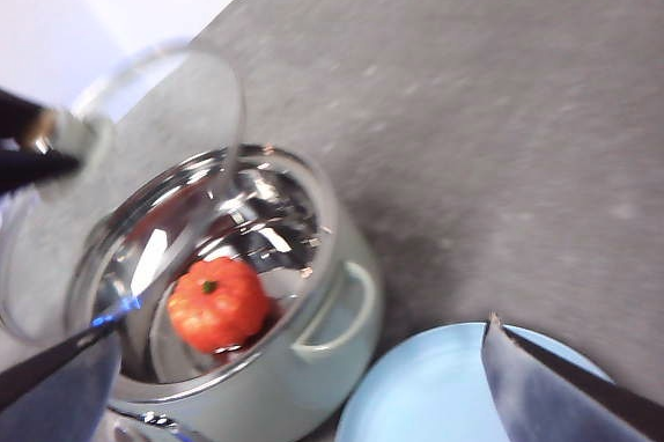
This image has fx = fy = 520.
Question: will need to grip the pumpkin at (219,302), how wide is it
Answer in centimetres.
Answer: 7.8

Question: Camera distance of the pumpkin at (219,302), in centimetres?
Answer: 40.0

